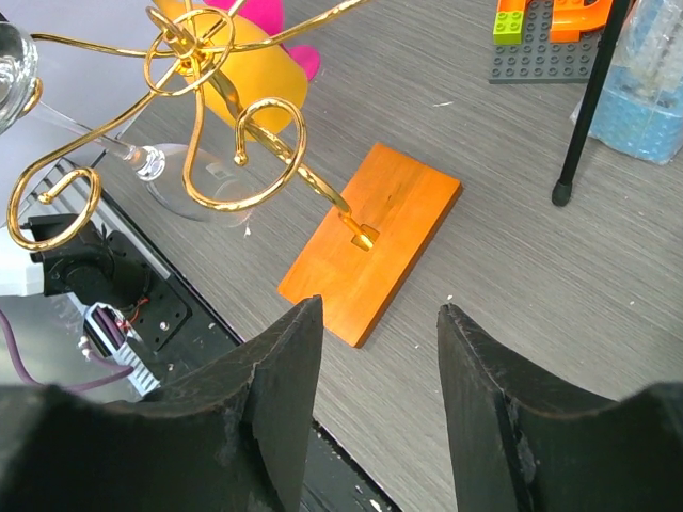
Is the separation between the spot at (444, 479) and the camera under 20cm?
No.
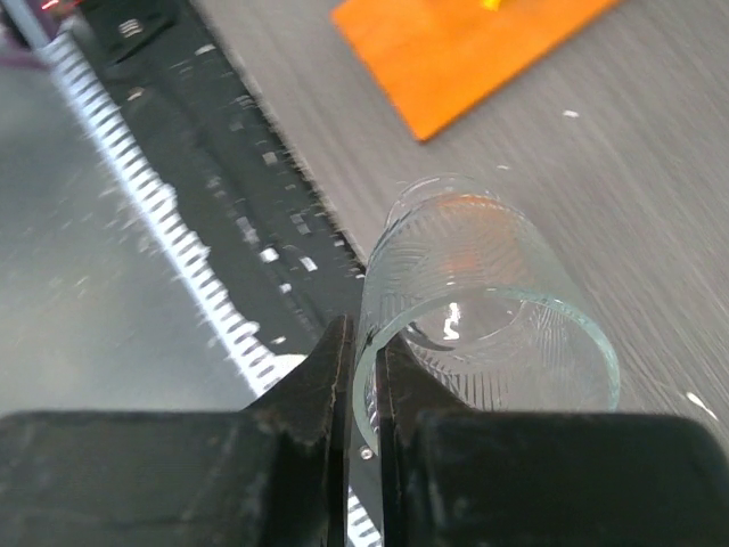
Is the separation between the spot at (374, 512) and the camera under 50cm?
Yes.
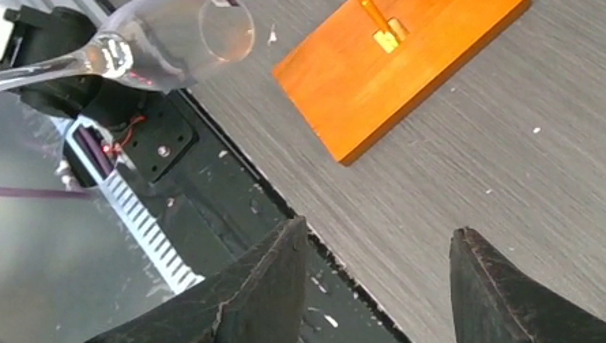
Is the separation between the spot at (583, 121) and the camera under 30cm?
No.
